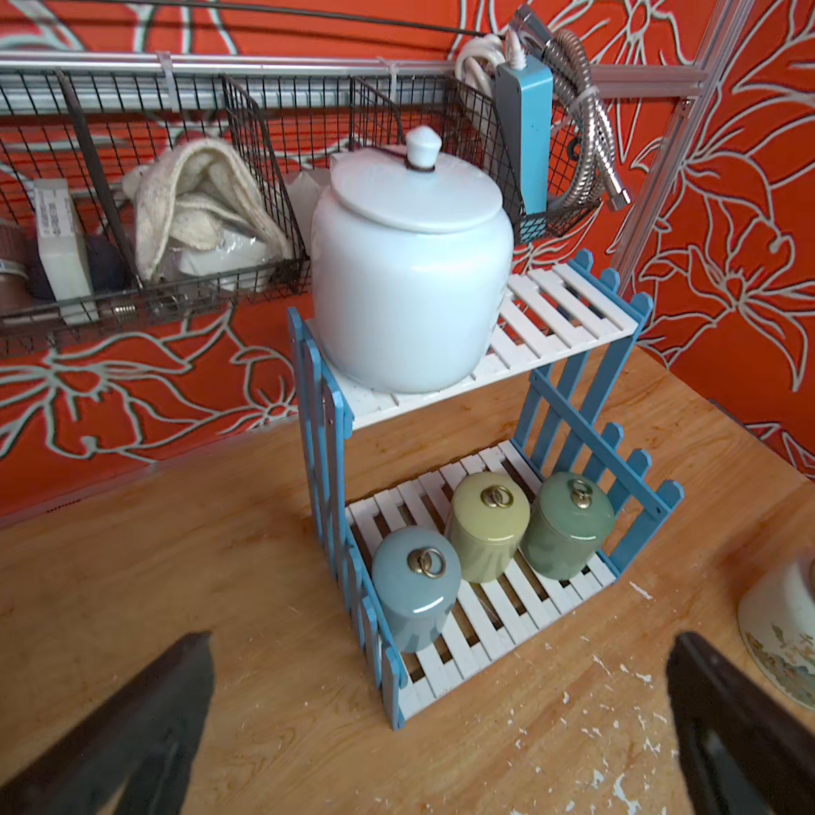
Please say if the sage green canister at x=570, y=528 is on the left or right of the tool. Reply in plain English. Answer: For alignment with the sage green canister at x=570, y=528, the direction of travel is right.
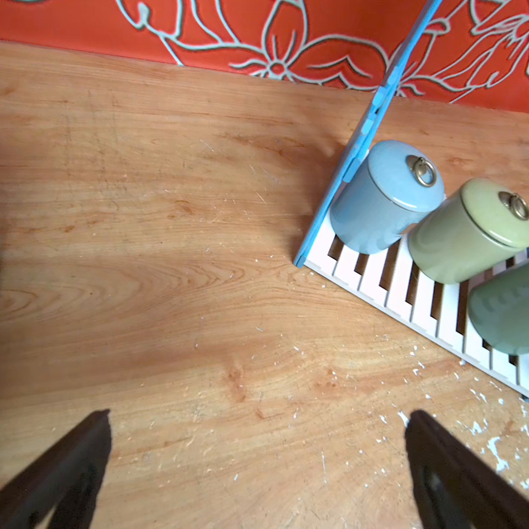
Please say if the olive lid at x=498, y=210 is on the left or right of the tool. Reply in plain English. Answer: For alignment with the olive lid at x=498, y=210, the direction of travel is right.
